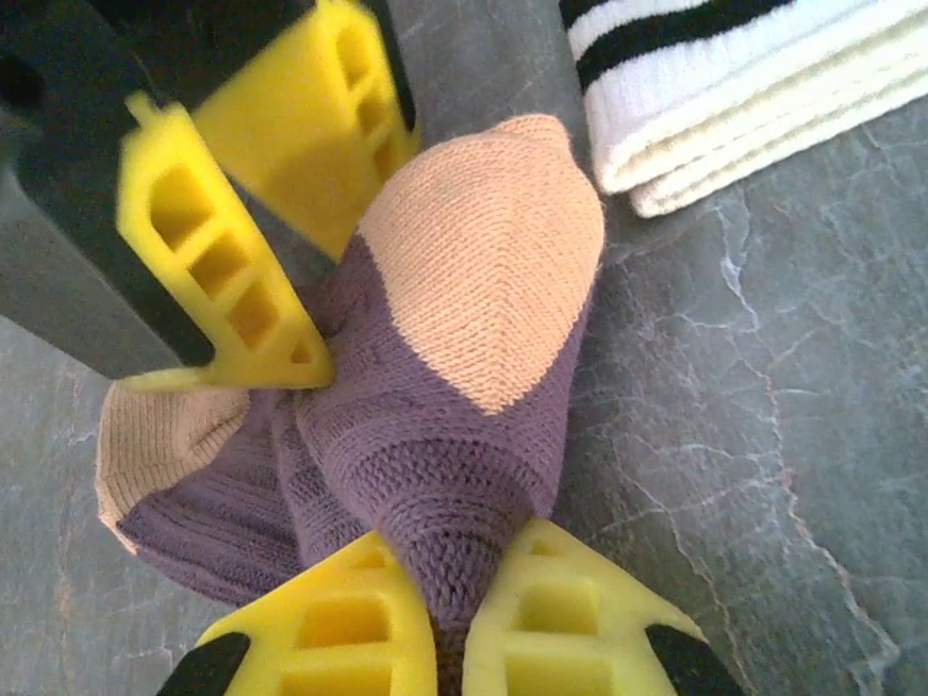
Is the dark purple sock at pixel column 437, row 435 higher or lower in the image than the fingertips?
Higher.

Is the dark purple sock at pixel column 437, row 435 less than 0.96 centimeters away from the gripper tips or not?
No.

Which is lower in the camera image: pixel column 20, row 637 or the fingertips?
Pixel column 20, row 637.

